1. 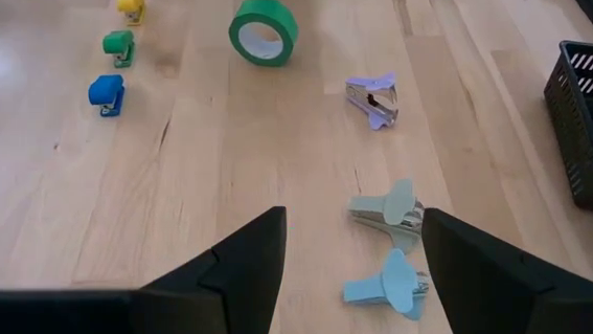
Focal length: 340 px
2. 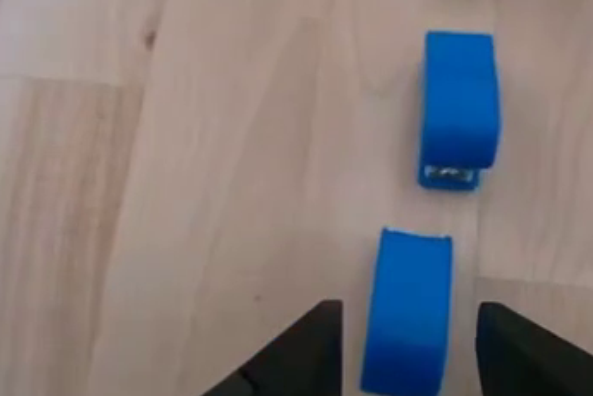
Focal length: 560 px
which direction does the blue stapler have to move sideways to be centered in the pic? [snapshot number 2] left
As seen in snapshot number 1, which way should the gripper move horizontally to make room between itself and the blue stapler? right
